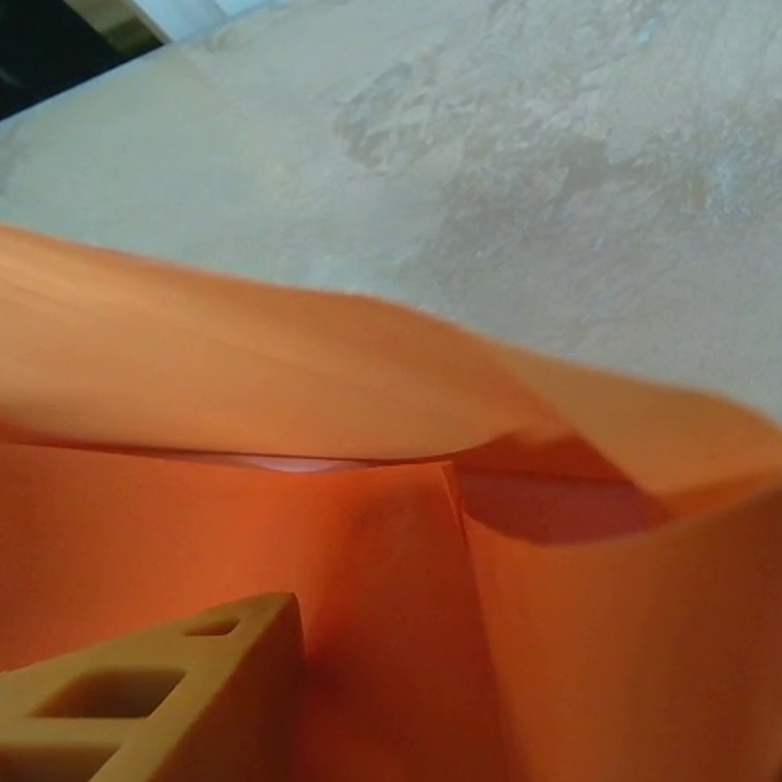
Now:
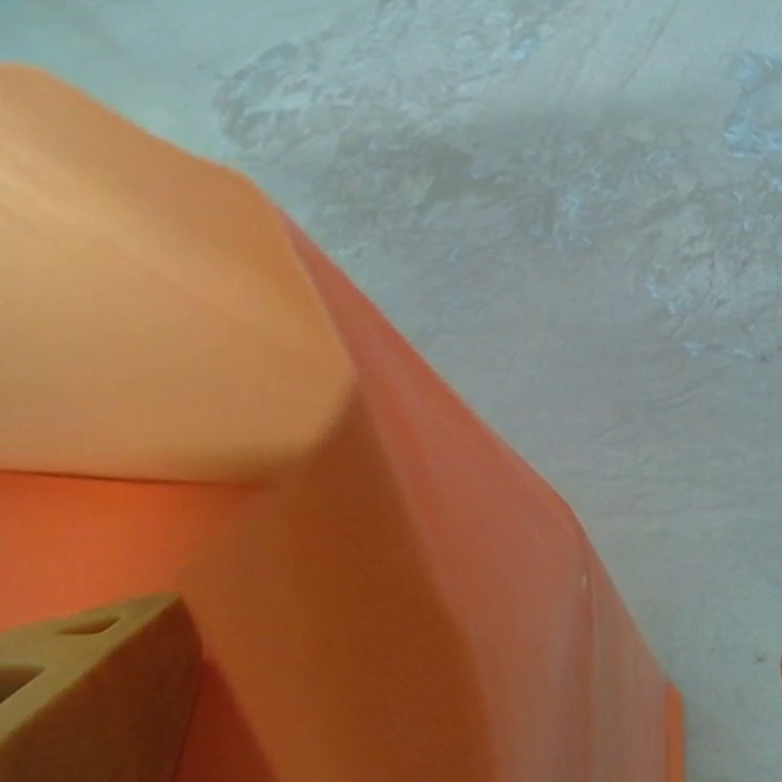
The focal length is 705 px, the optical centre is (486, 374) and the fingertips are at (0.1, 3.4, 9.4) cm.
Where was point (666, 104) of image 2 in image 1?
out of view
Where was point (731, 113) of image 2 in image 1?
out of view
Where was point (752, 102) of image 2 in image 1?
out of view
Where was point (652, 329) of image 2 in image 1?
out of view
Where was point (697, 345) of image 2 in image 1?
out of view
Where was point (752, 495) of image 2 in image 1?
out of view
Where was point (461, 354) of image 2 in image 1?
[621, 342]
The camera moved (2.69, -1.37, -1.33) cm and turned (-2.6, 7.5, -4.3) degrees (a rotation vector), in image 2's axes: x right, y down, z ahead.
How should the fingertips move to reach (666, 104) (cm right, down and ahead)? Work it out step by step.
In image 1: out of view, so can't triangulate
Depth: about 30.4 cm
Right of the camera = (x - centre x) * depth / focal length = (666 - 486) * 30.4 / 705 = 7.8 cm
Down from the camera = (y - centre y) * depth / focal length = (104 - 374) * 30.4 / 705 = -11.6 cm
From the fingertips = (right, down, depth) - fingertips = (7.8, -11.6, 30.4) - (0.1, 3.4, 9.4) = (7.7, -15.0, 21.0) cm
Would closing now pinch that exact spot? no
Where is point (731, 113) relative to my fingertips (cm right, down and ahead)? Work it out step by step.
In image 1: out of view, so can't triangulate
Depth: about 29.3 cm
Right of the camera = (x - centre x) * depth / focal length = (731 - 486) * 29.3 / 705 = 10.2 cm
Down from the camera = (y - centre y) * depth / focal length = (113 - 374) * 29.3 / 705 = -10.8 cm
From the fingertips = (right, down, depth) - fingertips = (10.2, -10.8, 29.3) - (0.1, 3.4, 9.4) = (10.1, -14.2, 19.9) cm
Would closing now pinch that exact spot? no
